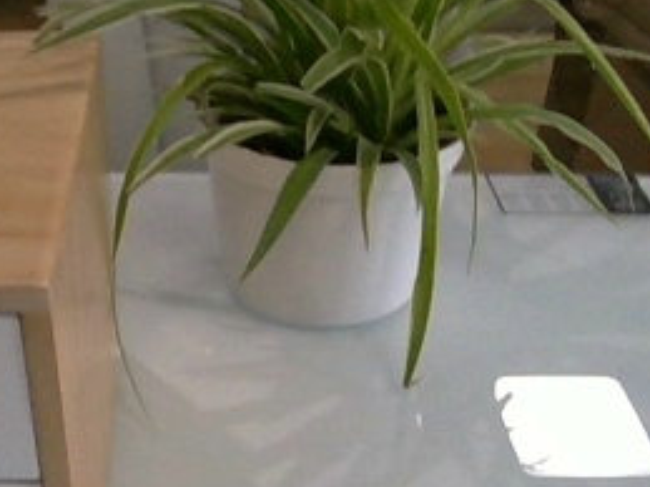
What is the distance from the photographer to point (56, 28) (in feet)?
1.79

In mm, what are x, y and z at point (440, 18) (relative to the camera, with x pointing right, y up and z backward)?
(65, 131, -625)

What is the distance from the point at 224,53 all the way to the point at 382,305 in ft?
0.67

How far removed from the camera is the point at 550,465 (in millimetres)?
607

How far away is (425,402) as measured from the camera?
2.131 ft

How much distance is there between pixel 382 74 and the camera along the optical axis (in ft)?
2.01

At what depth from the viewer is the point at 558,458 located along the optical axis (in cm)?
61.5

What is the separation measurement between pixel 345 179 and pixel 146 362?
0.593ft

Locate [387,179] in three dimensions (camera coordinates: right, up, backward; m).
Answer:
(0.036, 0.037, -0.626)

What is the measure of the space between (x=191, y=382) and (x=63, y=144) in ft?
0.81

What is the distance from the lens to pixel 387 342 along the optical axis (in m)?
0.71

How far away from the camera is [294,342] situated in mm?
697

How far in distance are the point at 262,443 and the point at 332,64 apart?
0.23m

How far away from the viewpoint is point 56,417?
1.209 ft

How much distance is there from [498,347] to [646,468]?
0.14 m

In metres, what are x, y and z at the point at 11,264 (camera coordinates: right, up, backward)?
(-0.113, -0.007, -0.350)

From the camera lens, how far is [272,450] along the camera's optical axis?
1.956ft
